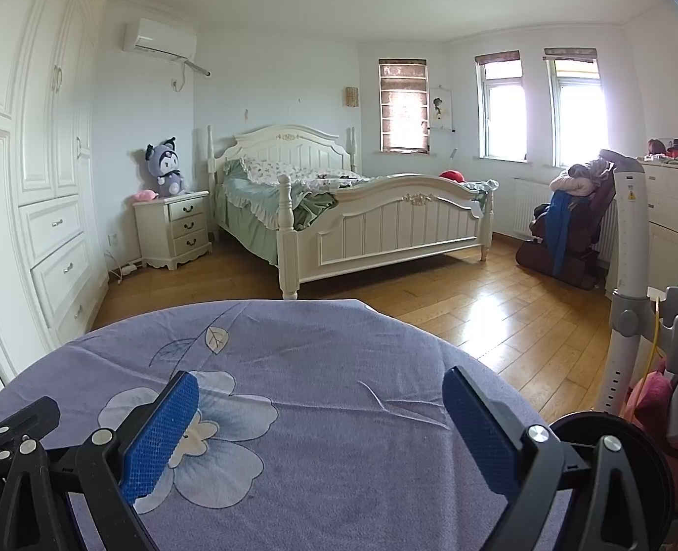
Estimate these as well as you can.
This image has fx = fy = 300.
Prompt: Give me the range from the camera to pixel (284, 429). Give it in cm. Format: JSON
Response: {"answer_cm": 20.5}

Prompt: Say the depth of pixel (61, 281). Give it in cm. Format: JSON
Response: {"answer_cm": 92.3}

Prompt: What is the distance between the camera and pixel (502, 425)? Give it in cm. Format: JSON
Response: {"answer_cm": 7.0}

Prompt: Is it more than 9.5 cm from the camera to pixel (404, 491)? Format: JSON
Response: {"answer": true}

Prompt: How far does the camera sit from pixel (79, 419)? Give it in cm. Format: JSON
Response: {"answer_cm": 17.3}

Prompt: Estimate depth: pixel (503, 457). Give it in cm. Format: JSON
Response: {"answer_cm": 6.3}

